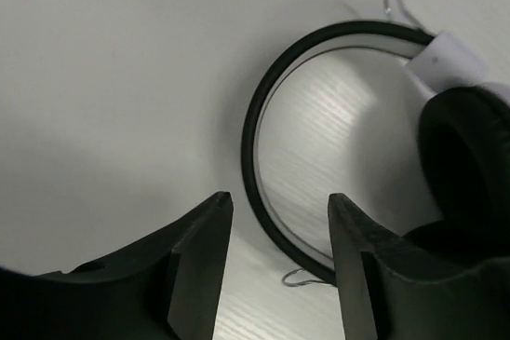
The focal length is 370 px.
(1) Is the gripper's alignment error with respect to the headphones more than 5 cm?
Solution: yes
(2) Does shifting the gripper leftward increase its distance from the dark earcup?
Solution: yes
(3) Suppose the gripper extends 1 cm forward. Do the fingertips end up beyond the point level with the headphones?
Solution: no
